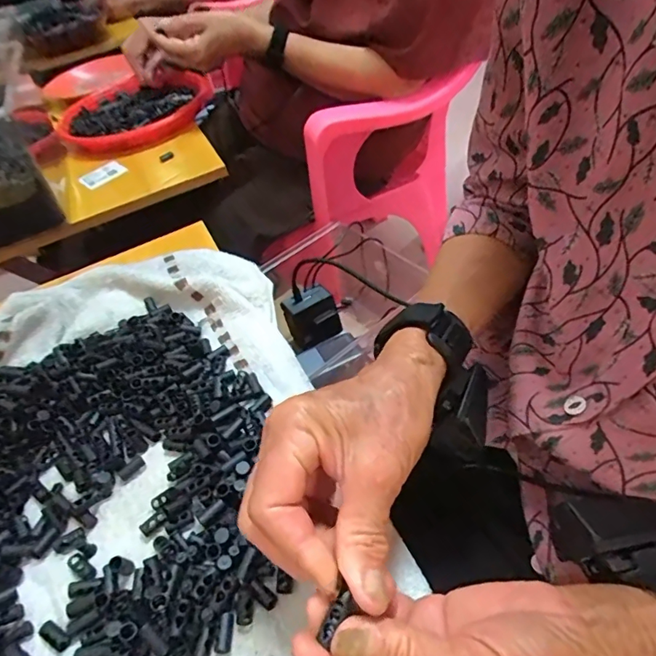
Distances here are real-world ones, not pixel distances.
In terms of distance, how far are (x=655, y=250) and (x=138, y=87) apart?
855 mm

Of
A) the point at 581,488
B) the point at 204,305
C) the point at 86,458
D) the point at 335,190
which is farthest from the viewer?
the point at 335,190

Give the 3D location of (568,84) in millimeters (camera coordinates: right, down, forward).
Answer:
(122, -123, 242)

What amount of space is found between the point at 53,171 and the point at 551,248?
68.0 cm

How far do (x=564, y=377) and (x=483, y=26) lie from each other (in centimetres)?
57.7

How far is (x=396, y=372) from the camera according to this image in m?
0.253

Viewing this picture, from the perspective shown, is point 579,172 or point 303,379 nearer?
point 579,172

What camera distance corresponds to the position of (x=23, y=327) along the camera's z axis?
0.425 meters

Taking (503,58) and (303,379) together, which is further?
(303,379)

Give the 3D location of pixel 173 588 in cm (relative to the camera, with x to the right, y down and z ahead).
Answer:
(-8.9, 15.0, 27.5)

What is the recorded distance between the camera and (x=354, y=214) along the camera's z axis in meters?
0.860

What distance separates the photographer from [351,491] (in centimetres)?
22.3

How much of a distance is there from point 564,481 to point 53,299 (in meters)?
0.457

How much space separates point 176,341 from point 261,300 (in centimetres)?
8.5

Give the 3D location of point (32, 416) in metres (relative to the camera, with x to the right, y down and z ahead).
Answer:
(-0.221, 0.066, 0.357)

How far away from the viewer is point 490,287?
1.078 ft

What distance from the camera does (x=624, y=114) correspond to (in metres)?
0.227

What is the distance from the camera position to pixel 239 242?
0.769 m

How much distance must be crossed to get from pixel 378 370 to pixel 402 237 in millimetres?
994

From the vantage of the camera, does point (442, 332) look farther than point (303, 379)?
No

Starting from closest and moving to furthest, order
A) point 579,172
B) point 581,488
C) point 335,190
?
point 579,172
point 581,488
point 335,190

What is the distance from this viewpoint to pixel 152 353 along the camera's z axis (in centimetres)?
38.8

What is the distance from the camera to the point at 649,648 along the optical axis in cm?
19.7
